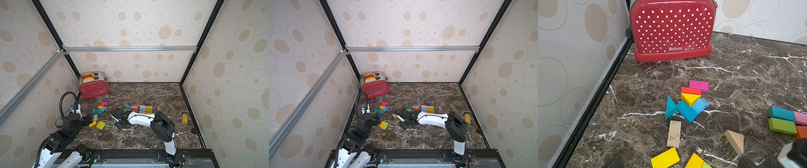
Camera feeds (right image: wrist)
Check the photo: how much farther is the spot at pixel (723, 82) than the bare brick at (674, 133)?

105 millimetres

Can you tell me which is farther away, the spot at pixel (563, 120) or the spot at pixel (732, 145)?

The spot at pixel (563, 120)

How far would I have to move to get from the spot at pixel (545, 7) to the single yellow brick at (665, 160) in a straight line?

402 millimetres

How far off is the single yellow brick at (665, 160) from whoever took this picture?

293 millimetres

